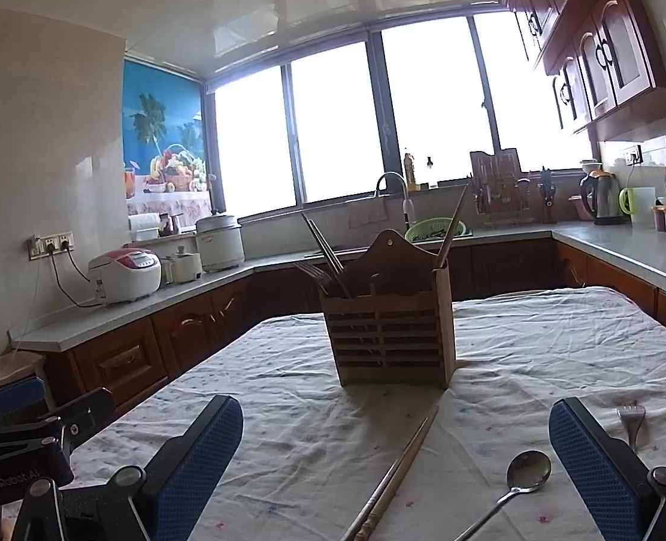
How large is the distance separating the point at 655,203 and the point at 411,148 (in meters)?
1.51

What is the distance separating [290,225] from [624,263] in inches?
79.18

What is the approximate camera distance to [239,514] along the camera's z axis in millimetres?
243

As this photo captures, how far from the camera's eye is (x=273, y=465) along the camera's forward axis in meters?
0.31

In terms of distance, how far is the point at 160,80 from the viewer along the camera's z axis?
2119 millimetres

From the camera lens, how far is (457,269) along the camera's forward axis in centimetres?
150.6

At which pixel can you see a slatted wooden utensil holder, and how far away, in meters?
(393, 332), 0.415 meters

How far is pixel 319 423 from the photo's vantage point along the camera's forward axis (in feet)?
1.22

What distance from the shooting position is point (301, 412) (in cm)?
40.6

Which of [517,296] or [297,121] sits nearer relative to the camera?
[517,296]

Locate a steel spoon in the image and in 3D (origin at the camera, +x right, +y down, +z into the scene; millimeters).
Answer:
(462, 531), at (78, 172, 187)

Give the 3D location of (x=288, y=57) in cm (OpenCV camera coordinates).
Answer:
(-37.8, -153.6, 235.8)

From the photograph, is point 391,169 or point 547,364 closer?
point 547,364

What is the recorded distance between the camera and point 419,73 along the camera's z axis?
2.12m

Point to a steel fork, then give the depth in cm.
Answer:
(632, 422), 21.4 cm

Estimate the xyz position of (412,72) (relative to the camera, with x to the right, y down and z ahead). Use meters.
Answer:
(0.474, -1.308, 2.133)

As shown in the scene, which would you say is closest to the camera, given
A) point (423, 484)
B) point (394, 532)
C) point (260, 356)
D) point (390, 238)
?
point (394, 532)

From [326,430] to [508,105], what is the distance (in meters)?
2.27

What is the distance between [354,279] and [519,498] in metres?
0.34

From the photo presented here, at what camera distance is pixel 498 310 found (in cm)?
62.4
